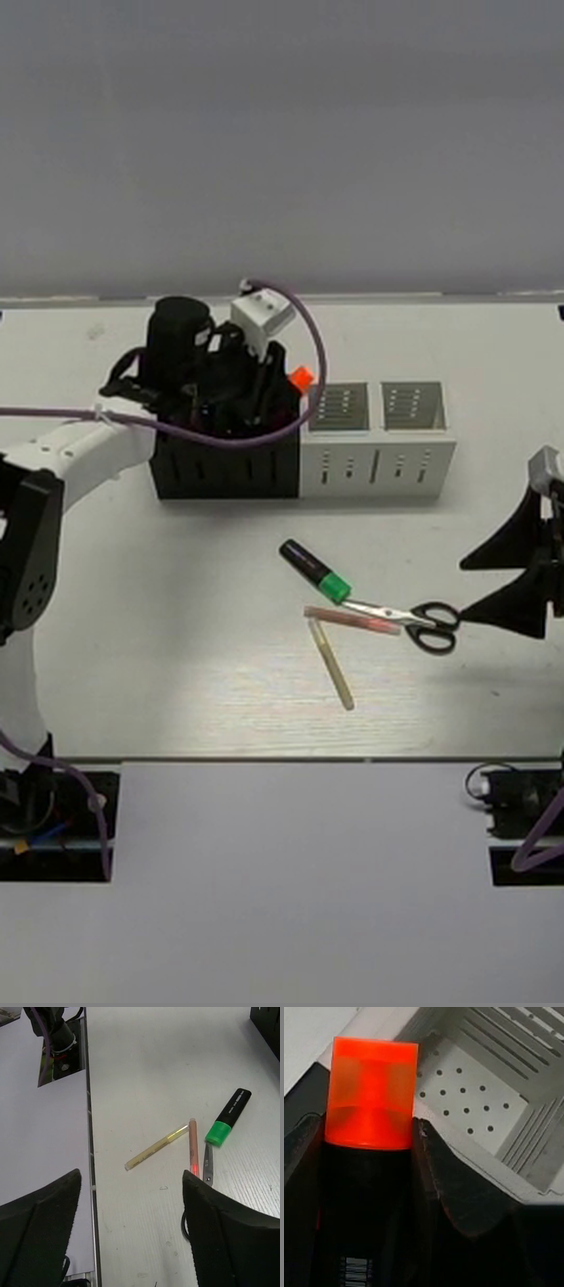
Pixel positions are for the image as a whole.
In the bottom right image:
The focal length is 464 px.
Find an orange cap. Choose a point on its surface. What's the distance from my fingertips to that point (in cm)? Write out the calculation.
Where the fingertips would meet: at (366, 1130), depth ≈ 14.9 cm
Orange cap: at (369, 1098), depth ≈ 13.3 cm
Ahead = object depth - fingertip depth = 13.3 - 14.9 = -1.6 cm
Right of the fingertips ≈ 0.1 cm
Down from the fingertips ≈ -1.1 cm
Distance = sqrt(ahead^2 + right^2 + down^2) = sqrt((-1.6)^2 + 0.1^2 + (-1.1)^2) = 1.9 cm
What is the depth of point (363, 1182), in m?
0.130
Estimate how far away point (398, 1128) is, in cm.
13.4
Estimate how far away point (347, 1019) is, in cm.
30.8
